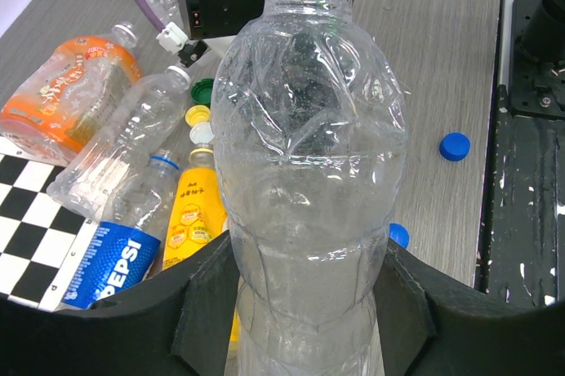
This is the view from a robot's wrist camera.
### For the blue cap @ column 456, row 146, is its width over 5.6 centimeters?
no

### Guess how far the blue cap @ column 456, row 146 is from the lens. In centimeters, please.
It's about 37.8 centimeters away.

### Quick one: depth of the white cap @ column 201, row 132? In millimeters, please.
I'd say 406 millimeters.

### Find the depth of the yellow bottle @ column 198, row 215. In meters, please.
It's 0.312 meters away.

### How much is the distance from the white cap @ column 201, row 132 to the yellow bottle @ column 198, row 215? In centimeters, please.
Around 13.4 centimeters.

